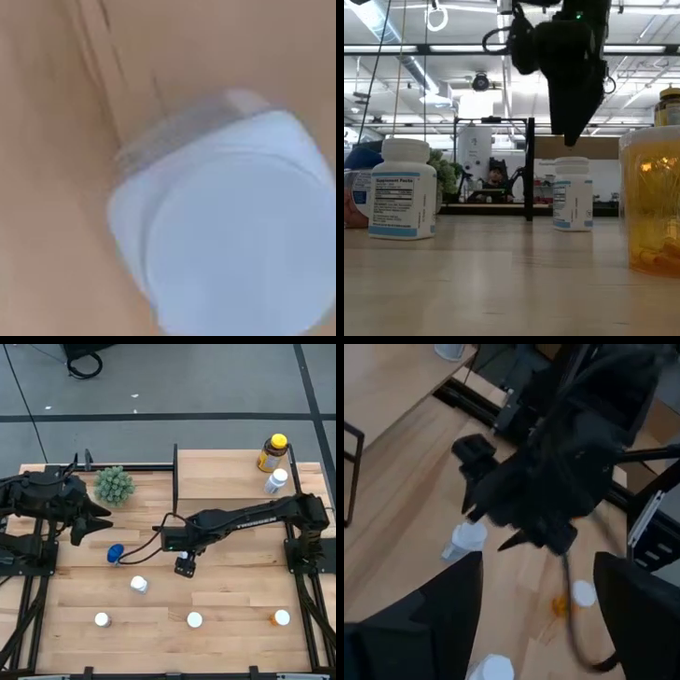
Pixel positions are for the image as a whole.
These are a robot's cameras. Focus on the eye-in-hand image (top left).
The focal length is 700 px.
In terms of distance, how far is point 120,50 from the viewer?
0.679ft

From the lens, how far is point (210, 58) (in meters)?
0.209

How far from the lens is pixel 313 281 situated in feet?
0.441

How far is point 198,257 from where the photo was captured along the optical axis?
0.434 ft

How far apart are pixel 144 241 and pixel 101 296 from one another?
0.309ft

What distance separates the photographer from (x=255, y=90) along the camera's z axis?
0.212 meters

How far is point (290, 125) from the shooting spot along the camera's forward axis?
0.151m

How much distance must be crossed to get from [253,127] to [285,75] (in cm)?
7.1

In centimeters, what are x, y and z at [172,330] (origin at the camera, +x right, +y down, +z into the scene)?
(0.1, 3.1, 13.7)

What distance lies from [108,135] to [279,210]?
91mm

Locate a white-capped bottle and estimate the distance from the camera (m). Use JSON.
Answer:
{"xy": [229, 225], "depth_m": 0.131}

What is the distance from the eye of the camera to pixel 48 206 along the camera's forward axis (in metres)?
0.215

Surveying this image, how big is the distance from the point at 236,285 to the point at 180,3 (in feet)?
0.332

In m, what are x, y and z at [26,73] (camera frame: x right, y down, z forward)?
(-0.043, -0.028, 0.207)

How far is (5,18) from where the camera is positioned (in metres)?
0.203
